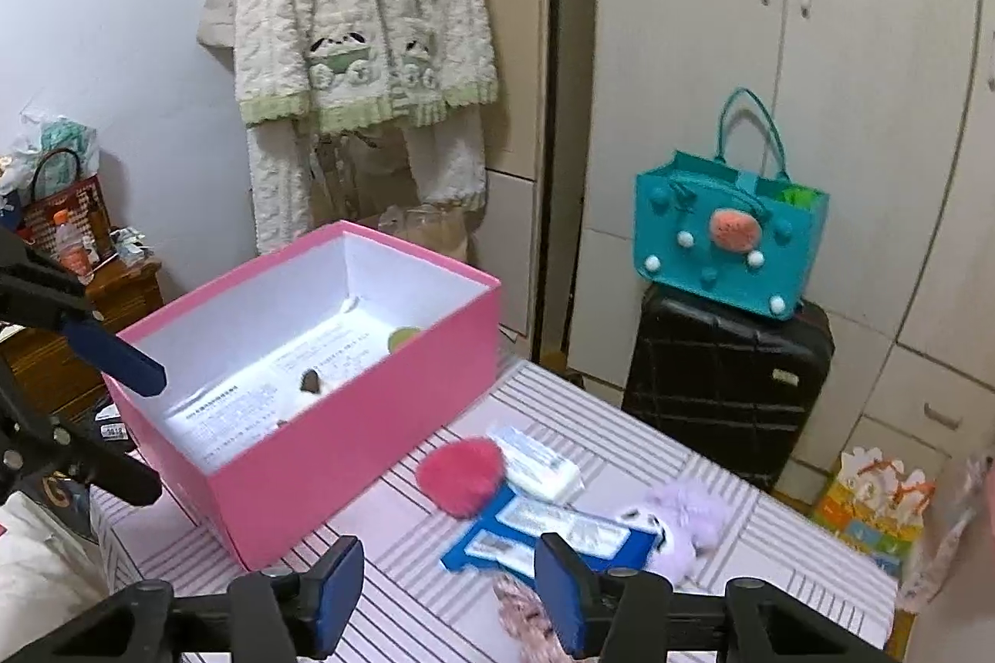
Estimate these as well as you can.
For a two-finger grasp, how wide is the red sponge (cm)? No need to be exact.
6 cm
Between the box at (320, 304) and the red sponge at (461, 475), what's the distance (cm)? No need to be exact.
Somewhere around 27 cm.
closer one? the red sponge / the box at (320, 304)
The red sponge is closer.
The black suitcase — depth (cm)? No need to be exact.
Roughly 88 cm from the viewpoint.
